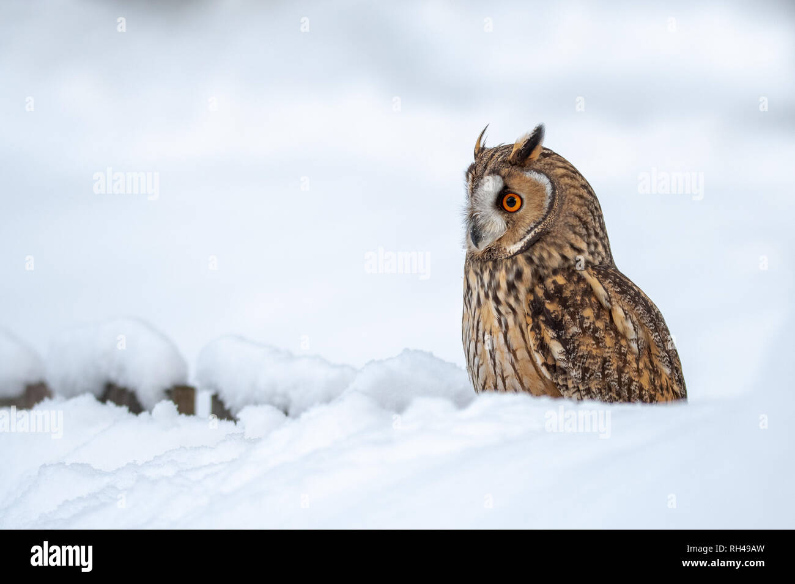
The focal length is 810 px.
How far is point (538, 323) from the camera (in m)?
0.713
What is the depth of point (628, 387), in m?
0.701
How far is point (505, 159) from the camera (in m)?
0.769
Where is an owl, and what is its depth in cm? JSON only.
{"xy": [553, 288], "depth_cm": 72.8}
